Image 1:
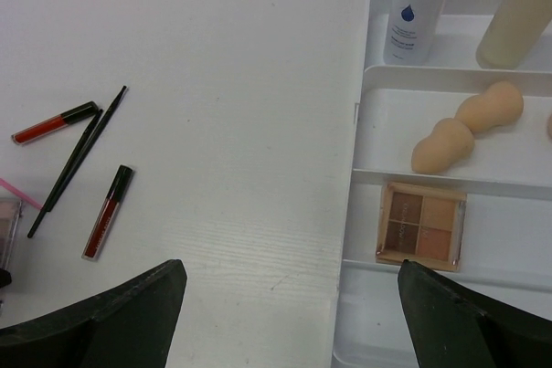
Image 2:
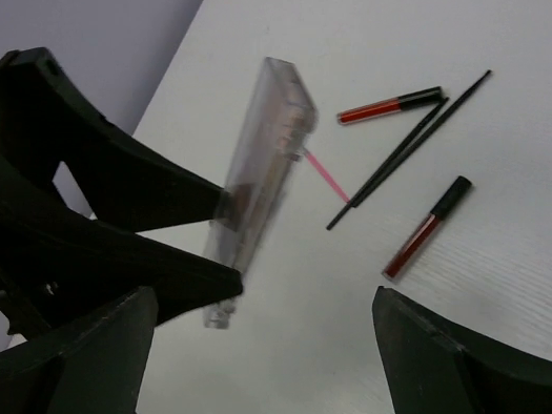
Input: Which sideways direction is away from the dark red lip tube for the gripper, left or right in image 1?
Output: right
